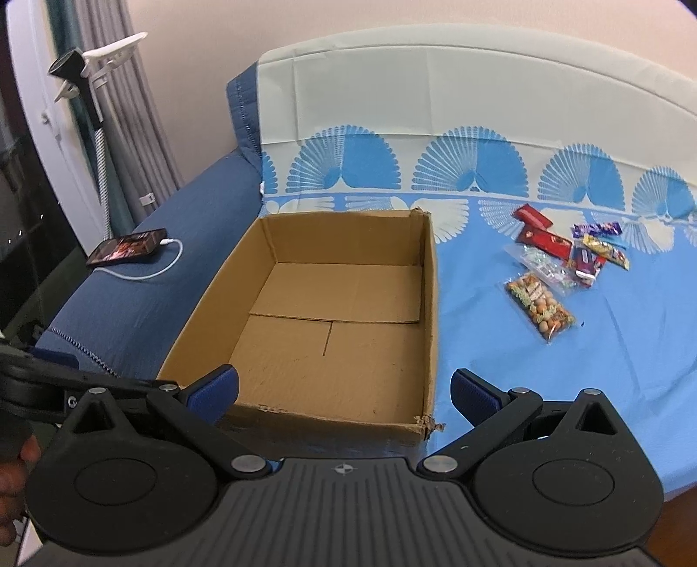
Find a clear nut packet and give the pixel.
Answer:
(540, 305)

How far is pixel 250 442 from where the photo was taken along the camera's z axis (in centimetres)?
32.1

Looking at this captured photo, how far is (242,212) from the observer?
2.216 ft

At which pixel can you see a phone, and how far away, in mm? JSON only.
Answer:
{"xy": [126, 247], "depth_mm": 459}

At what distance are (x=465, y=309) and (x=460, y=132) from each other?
41.2cm

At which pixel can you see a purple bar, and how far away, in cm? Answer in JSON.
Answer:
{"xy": [597, 228], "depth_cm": 53.2}

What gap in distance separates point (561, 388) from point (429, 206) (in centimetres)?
46.8

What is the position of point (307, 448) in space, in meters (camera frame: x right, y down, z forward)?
(-0.037, 0.154, 0.296)

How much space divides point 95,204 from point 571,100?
149.7 centimetres

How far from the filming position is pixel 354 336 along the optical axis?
45.0 cm

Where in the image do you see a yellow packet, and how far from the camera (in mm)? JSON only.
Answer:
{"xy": [608, 251], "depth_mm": 490}

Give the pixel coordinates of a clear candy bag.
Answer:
[540, 264]

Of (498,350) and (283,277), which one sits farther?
(283,277)

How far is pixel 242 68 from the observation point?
78.5cm

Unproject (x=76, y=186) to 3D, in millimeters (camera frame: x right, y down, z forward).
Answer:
(-979, -390, 840)

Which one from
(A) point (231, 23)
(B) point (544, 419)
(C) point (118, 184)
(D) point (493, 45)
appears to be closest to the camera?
(B) point (544, 419)

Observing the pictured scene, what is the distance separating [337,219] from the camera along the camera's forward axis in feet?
1.684

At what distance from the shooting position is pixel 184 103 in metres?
0.881

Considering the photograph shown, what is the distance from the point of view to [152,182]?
93.4cm

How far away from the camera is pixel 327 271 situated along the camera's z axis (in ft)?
1.837

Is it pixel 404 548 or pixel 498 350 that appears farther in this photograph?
pixel 498 350

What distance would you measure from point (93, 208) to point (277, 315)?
0.986 m
